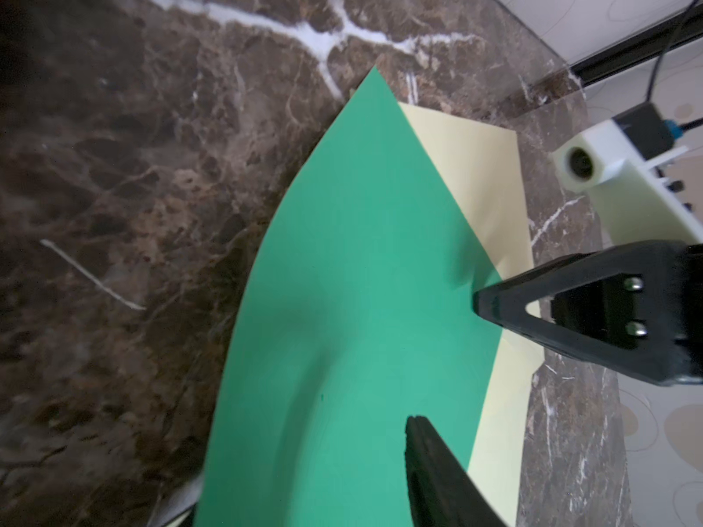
The distance separating the green sheet at [362, 344] from the fingertips is 0.042 m.
